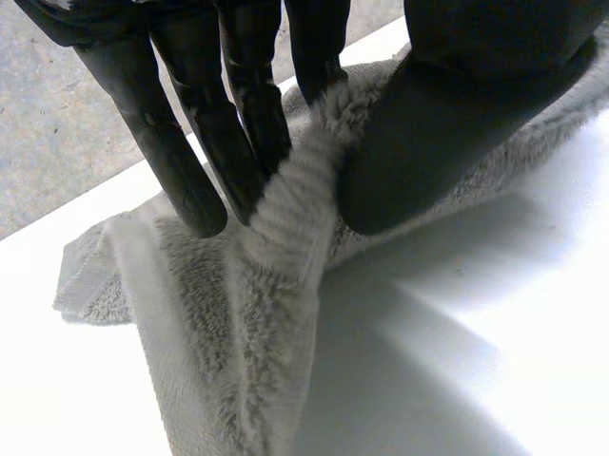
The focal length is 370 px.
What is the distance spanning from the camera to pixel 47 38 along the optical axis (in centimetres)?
52.6

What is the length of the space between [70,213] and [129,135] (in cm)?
15.7

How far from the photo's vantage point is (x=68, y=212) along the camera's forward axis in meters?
0.555

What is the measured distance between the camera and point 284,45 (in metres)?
0.696

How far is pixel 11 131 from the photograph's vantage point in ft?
1.757

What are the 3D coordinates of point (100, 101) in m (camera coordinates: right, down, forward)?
(-0.320, -0.203, 0.578)

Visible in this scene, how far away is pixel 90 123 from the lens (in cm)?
58.0

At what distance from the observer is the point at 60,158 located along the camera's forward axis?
573 mm

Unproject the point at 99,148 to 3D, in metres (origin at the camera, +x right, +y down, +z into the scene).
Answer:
(-0.331, -0.133, 0.596)

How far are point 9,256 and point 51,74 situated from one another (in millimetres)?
267

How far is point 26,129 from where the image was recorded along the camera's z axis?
54.3 centimetres

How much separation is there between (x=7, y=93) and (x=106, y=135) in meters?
0.131

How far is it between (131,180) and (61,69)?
0.186 metres

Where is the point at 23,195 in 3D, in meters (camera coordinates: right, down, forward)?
(-0.429, -0.055, 0.563)

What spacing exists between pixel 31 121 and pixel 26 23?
0.130 meters

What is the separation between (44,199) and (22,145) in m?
0.085

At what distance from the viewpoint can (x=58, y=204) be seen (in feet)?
1.926

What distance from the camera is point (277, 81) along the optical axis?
70.8 centimetres
